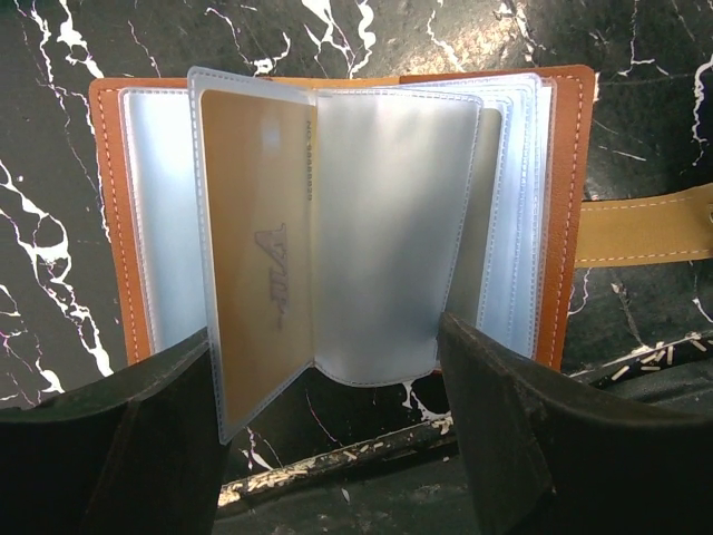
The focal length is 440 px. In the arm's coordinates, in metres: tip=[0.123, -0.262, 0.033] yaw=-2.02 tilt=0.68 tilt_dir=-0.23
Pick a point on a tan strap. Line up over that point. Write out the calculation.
Tan strap: at (662, 229)
Spot straight below the gripper: (344, 322)
Error right in the picture ~ 0.099 m
Error up in the picture ~ 0.033 m
Picture right, in the arm's axes = (cos(yaw), sin(yaw)) = (cos(-2.02), sin(-2.02)) = (-0.434, -0.901)
Picture up, in the arm's axes = (-sin(yaw), cos(yaw)) = (0.901, -0.434)
Move = error right * picture right + error up * picture up = 0.099 * (-0.434, -0.901) + 0.033 * (0.901, -0.434) = (-0.013, -0.104) m
New position = tip + move = (0.123, -0.262) + (-0.013, -0.104) = (0.110, -0.366) m
Distance to move = sqrt((-0.013)**2 + (-0.104)**2) = 0.105 m
Lined up already (within 0.02 m)? 0.105 >= 0.02, so no
